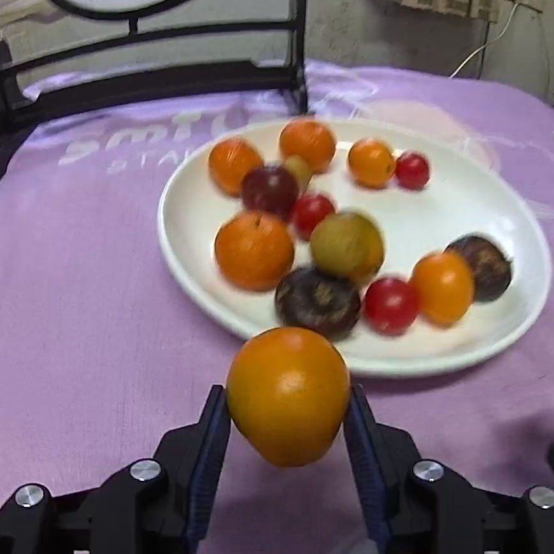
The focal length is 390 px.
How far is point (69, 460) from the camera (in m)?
0.16
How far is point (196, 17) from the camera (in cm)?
78.1
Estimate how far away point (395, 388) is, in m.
0.19
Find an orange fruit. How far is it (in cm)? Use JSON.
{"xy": [289, 383], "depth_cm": 10.2}
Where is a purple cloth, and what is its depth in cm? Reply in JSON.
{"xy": [20, 337], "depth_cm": 19.8}
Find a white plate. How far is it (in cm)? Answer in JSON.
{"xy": [466, 198], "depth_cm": 28.7}
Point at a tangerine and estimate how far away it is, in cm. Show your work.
Location: (253, 248)
Endpoints: (229, 280), (279, 219)
Span in pixels = sqrt((279 - 229)^2 + (280 - 219)^2) = 79 px
Real span ≈ 4.2 cm
Depth = focal length * real span / span in pixels = 390 * 4.2 / 79 = 20.7 cm
